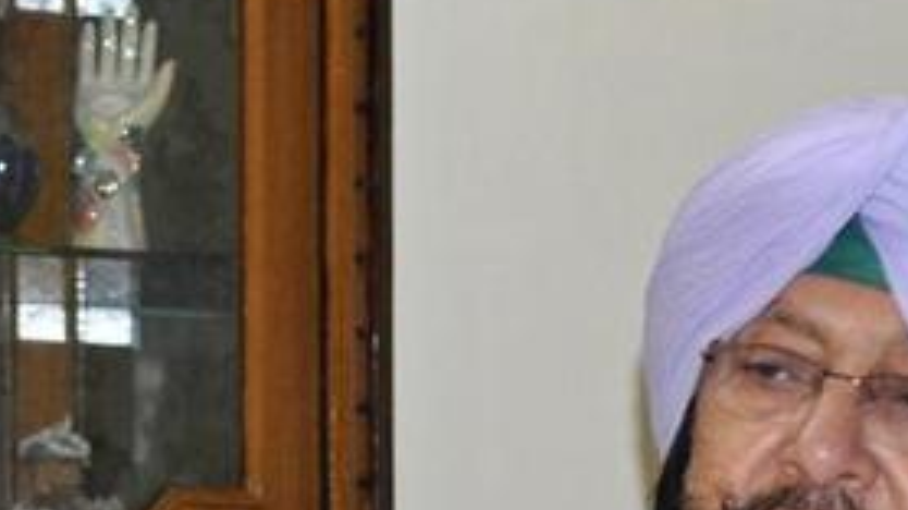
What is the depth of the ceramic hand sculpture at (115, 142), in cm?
318.0
